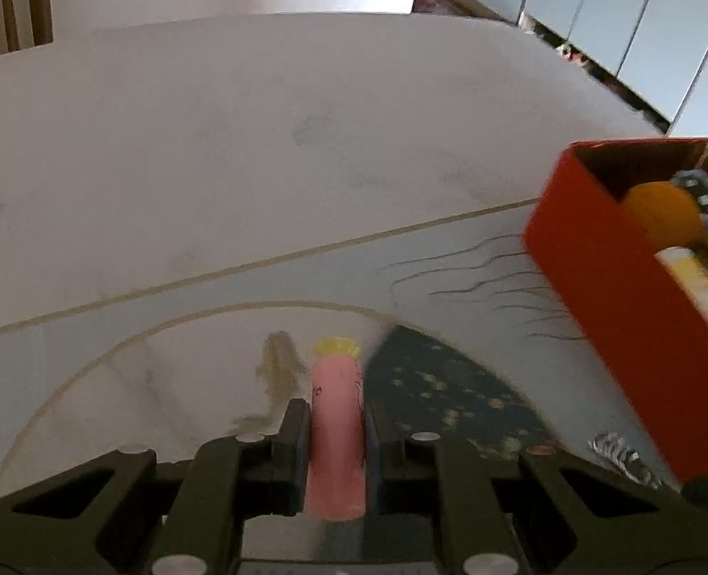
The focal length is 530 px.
(1) From the viewpoint of this shot, is the spot at pixel column 635, row 257 under 300 millimetres away?
Solution: yes
(2) Measured from the camera, is the spot at pixel column 527, row 77 farther than the spot at pixel column 67, row 483?
Solution: yes
(3) For this image, determine the depth of the spot at pixel column 601, row 15. I need it in millimetres. Roughly is fine. Spell it out.
Solution: one thousand eight hundred eighty-seven millimetres
(4) How much larger is the depth of the spot at pixel column 88, row 132 than that of the spot at pixel column 605, row 220 in millimetres? Roughly is fine. Spell it out.
Solution: sixty-two millimetres
(5) Measure the spot at pixel column 273, row 53 to the spot at pixel column 635, row 257, straight line. I need it in millimetres. Roughly is fine. Spell it out.
Solution: three hundred seven millimetres
